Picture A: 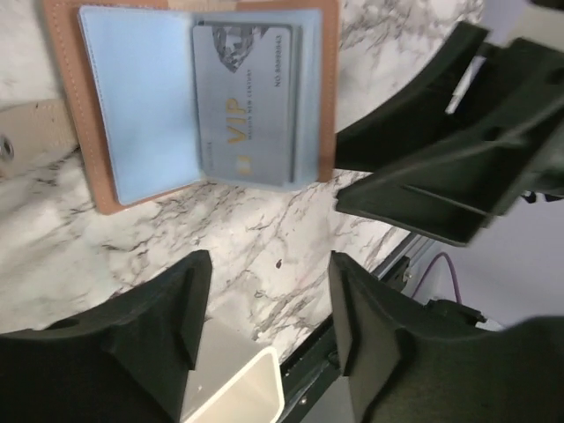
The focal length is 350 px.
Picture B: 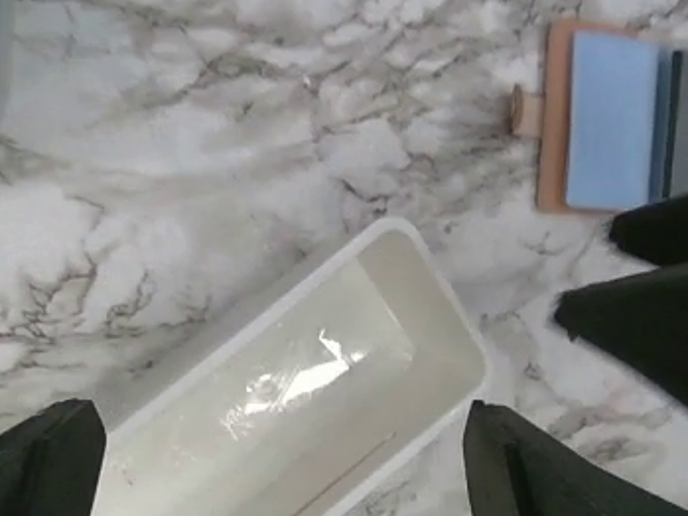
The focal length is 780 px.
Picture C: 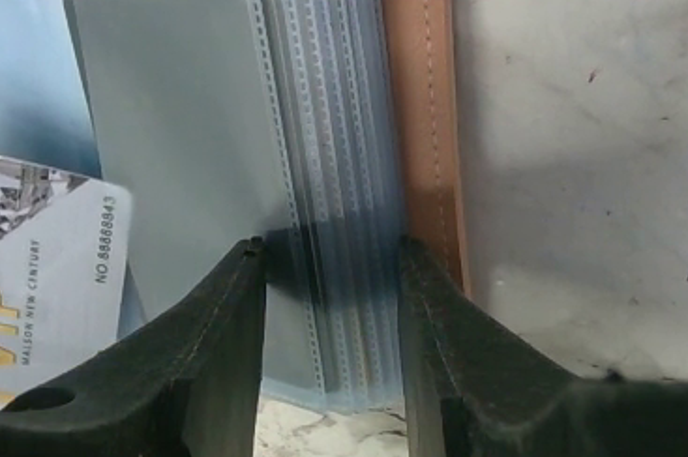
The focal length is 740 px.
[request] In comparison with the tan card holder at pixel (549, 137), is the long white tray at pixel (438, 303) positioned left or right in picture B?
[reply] left
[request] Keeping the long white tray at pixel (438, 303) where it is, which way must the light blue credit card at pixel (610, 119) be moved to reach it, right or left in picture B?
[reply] left
